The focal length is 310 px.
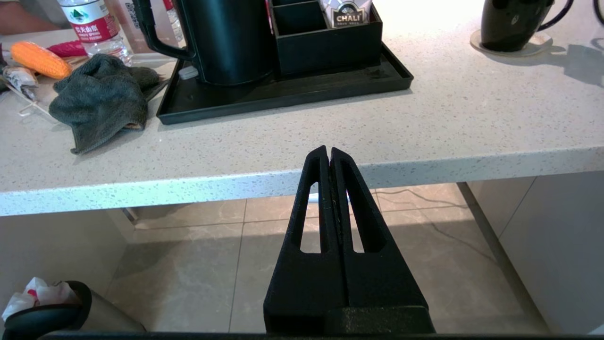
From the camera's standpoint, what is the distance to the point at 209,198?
1.168 ft

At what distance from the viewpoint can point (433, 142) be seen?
35.0cm

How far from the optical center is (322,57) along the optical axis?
1.577 ft

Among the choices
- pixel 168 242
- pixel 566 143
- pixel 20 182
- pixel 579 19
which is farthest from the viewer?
pixel 168 242

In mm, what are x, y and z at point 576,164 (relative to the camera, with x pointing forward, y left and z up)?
(335, -310, 9)

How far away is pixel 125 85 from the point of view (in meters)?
0.45

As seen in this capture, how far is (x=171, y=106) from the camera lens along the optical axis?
448mm

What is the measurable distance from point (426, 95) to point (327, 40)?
168 mm

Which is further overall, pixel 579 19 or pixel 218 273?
pixel 218 273

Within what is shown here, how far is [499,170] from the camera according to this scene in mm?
338

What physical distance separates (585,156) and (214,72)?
48.1 cm

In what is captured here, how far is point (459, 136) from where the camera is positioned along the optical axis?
13.85 inches

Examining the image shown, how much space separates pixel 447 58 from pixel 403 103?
0.509 feet

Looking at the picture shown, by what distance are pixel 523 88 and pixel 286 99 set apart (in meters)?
0.32

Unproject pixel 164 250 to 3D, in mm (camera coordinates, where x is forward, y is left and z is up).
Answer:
(1305, 576, -337)

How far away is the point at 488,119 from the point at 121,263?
55.43 inches

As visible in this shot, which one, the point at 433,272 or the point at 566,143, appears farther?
the point at 433,272

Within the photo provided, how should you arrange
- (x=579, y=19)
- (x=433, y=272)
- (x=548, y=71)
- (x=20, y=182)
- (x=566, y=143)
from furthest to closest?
(x=433, y=272)
(x=579, y=19)
(x=548, y=71)
(x=20, y=182)
(x=566, y=143)

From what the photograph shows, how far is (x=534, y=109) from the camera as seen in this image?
37.4cm

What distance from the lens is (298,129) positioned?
1.285 feet

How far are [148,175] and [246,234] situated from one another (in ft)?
3.33

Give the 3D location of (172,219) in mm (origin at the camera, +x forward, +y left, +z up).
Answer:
(1422, 589, -219)

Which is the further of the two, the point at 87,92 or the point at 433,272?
the point at 433,272
